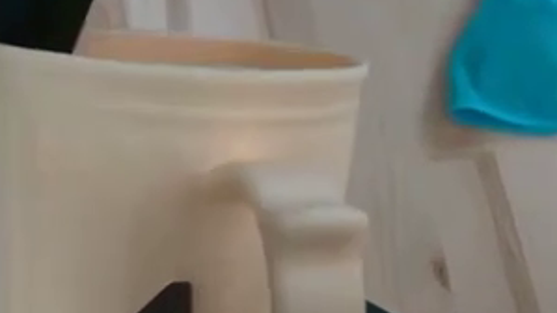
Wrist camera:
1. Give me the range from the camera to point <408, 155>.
Roughly 397 millimetres.
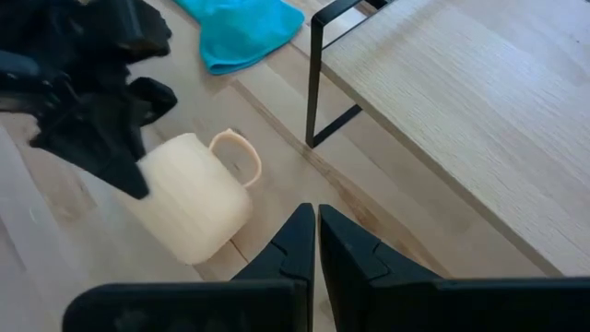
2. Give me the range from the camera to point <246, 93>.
Roughly 385 millimetres.
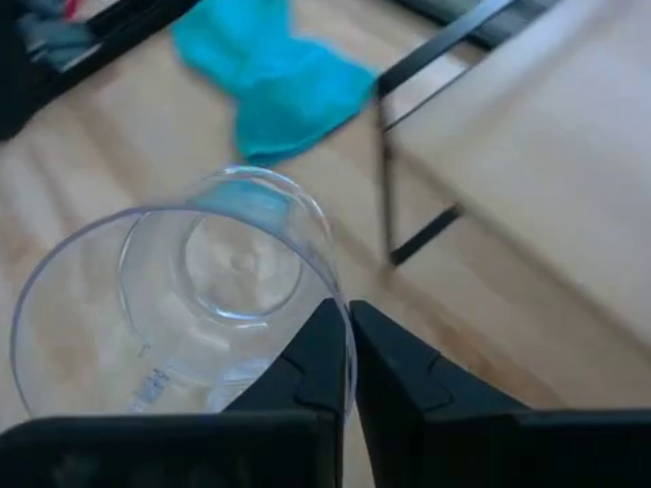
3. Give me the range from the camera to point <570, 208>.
Roughly 189 millimetres.
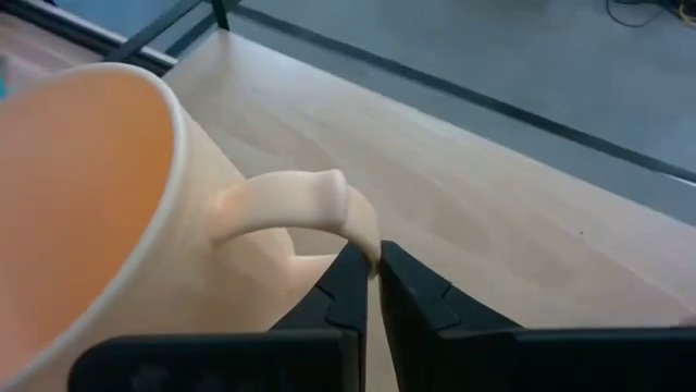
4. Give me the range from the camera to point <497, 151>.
Roughly 226 millimetres.
